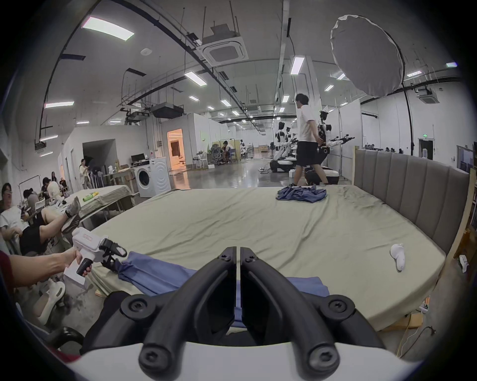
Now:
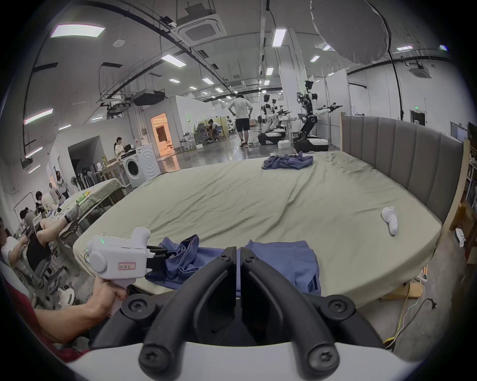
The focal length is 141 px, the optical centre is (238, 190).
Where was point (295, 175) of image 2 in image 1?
[309, 209]
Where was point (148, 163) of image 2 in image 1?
[160, 176]
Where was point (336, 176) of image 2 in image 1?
[348, 211]
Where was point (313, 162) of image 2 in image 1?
[326, 196]
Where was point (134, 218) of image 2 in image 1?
[142, 232]
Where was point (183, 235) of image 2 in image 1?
[195, 260]
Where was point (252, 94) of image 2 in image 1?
[266, 120]
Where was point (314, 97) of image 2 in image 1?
[328, 128]
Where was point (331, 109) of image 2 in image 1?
[343, 140]
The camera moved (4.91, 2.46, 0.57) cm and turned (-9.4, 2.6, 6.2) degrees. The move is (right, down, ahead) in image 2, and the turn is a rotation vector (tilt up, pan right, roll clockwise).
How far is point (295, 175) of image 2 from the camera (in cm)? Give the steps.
Match in image 1: (309, 209)
Lens distortion: too large to triangulate
Depth by eye ≈ 76.2 cm
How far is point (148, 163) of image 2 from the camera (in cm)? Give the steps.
Match in image 1: (160, 176)
Lens distortion: too large to triangulate
Depth by eye ≈ 268.3 cm
